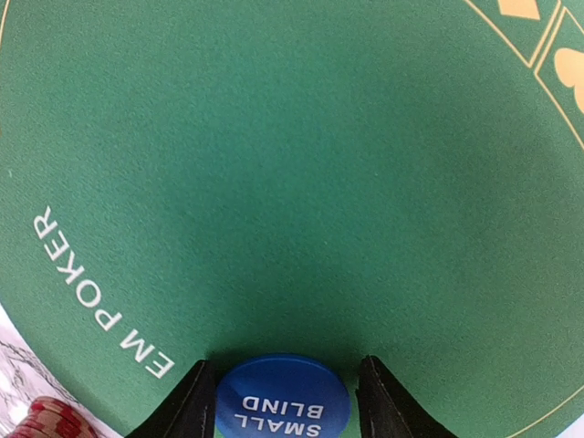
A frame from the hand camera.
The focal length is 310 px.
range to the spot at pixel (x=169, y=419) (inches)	2.4
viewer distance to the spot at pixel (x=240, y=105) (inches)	3.3
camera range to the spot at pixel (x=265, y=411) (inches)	3.4
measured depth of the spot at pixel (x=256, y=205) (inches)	3.5
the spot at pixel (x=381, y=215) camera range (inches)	3.5
